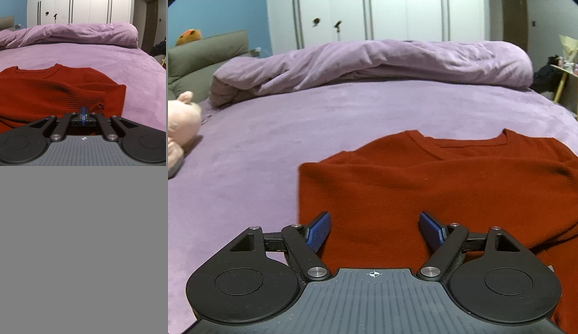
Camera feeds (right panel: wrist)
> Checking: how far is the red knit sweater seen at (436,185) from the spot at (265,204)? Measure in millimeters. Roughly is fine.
194 mm
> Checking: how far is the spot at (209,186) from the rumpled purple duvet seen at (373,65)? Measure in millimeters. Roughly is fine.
649 mm
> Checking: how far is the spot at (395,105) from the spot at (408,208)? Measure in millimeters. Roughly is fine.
315 mm
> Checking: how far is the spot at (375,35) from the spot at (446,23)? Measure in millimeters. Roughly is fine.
760 mm
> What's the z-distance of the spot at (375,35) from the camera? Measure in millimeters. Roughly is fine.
1624 mm
